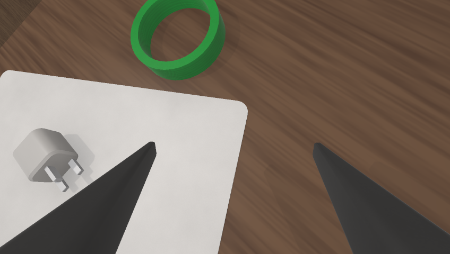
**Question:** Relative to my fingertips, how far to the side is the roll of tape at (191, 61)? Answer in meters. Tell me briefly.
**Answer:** Probably 0.039 m left.

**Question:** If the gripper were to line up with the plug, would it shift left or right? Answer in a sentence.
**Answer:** I'm going with left.

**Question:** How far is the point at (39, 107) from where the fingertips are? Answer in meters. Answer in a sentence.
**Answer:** Distance is 0.269 m.

